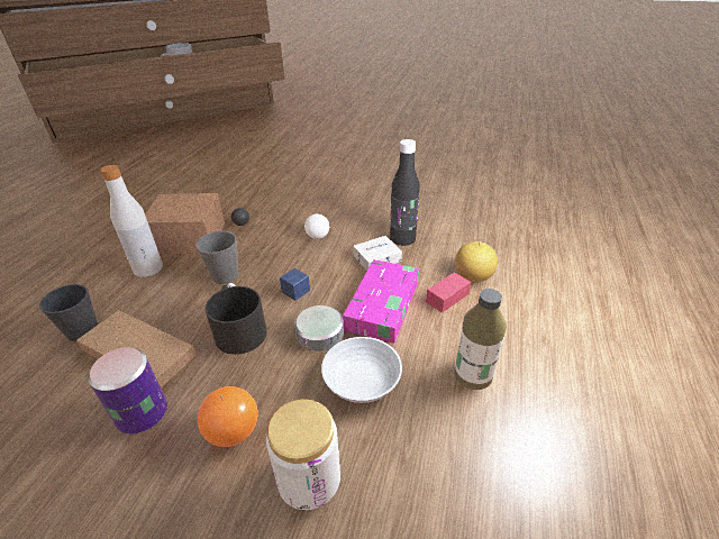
Identify whichever of the block at pixel (447,292) and the jar at pixel (303,454) lies farther from the camera.
block
I want to know how far the box at pixel (143,337) is from the camera. Report lengths in inches. Just the number.
30
Compare the depth of the spot at pixel (347,316) and the can at pixel (128,390); which is closer to the camera?
can at pixel (128,390)
How far does the spot at pixel (226,244) lie from the point of view of this shot (inches)? Just the number.
36
What's the distance between the can at pixel (128,390) and the spot at pixel (344,225) (inches)? Just the number.
24
Determine the distance from the spot at pixel (307,108) to the block at pixel (447,292). Report lengths in inches. Just the number.
48
The spot at pixel (211,410) is how far from the camera (inches)? Just the number.
23
In this image, which is closer: the spot at pixel (440,462) or the spot at pixel (483,60)?
spot at pixel (440,462)
